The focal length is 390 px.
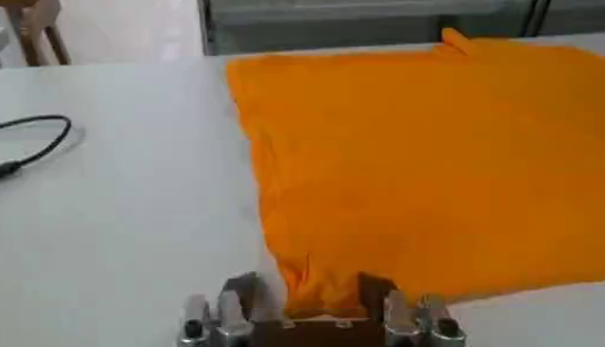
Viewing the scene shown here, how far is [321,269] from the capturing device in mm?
234

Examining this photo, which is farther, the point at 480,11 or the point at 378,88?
the point at 480,11

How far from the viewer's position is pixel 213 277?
23.2cm

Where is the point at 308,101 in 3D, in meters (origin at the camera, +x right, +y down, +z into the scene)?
(0.006, -0.081, 0.441)

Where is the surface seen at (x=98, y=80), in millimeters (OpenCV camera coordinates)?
(-260, -119, 484)

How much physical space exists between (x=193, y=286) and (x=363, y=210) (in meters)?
0.132

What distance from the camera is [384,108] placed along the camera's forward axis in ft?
1.420

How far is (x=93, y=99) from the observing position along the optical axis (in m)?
0.436

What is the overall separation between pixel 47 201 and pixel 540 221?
1.205 ft

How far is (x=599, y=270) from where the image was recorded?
0.248m

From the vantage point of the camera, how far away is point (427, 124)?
40.5cm

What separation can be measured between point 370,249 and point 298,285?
0.057 metres

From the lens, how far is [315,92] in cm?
46.0

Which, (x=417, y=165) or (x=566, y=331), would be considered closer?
(x=566, y=331)

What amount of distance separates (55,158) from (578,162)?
0.465m

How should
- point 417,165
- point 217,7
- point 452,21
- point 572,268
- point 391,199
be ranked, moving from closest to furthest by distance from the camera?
point 572,268 → point 391,199 → point 417,165 → point 217,7 → point 452,21

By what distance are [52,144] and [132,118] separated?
3.49 inches

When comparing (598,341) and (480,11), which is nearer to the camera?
(598,341)

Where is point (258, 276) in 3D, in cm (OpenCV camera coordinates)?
(-2.8, 6.4, 23.5)

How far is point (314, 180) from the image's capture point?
31.7 cm

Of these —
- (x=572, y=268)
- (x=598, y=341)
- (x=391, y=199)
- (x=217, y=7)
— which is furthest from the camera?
(x=217, y=7)

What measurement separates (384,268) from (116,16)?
1.634 meters

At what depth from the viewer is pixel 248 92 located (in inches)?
17.91
